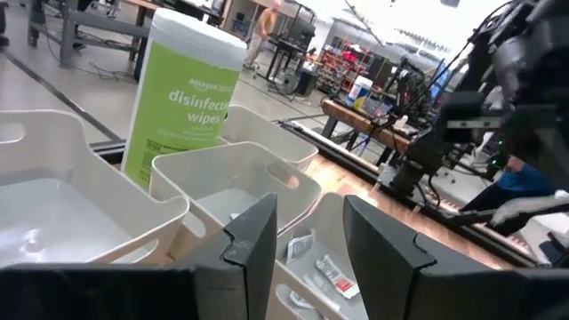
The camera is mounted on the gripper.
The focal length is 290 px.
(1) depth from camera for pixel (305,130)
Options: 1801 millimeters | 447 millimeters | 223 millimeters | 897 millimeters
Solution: 897 millimeters
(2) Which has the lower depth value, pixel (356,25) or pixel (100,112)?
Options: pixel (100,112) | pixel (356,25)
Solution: pixel (100,112)
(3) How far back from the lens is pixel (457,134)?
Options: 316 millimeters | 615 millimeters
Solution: 316 millimeters
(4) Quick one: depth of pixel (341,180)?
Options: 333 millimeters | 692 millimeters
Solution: 692 millimeters
